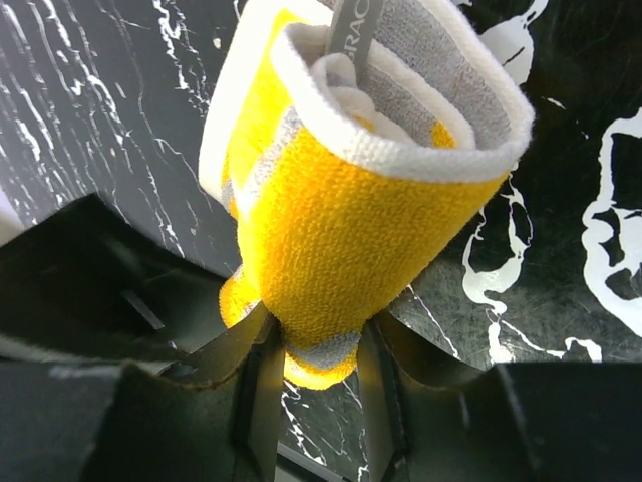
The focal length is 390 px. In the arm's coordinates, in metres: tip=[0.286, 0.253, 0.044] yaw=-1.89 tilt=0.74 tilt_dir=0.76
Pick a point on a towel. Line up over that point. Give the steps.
Towel: pixel (348, 176)
Going straight down, the gripper lands at: (370, 257)
Gap right in the picture ≈ 0.037 m, after correcting for the viewing angle (in raw pixels, the point is left of the landing spot)
Gap up in the picture ≈ 0.067 m
Picture right, in the arm's axes = (cos(yaw), sin(yaw)) = (cos(-1.89), sin(-1.89)) = (-0.314, -0.949)
Picture up, in the arm's axes = (-sin(yaw), cos(yaw)) = (0.949, -0.314)
Move = gap right × picture right + gap up × picture up = 0.037 × (-0.314, -0.949) + 0.067 × (0.949, -0.314) = (0.052, -0.056) m
New position = tip + move = (0.286, 0.253) + (0.052, -0.056) = (0.338, 0.197) m
Length of the move = √(0.052² + (-0.056)²) = 0.076 m
Lined up before moving (within 0.02 m)? 0.076 ≥ 0.02, so no
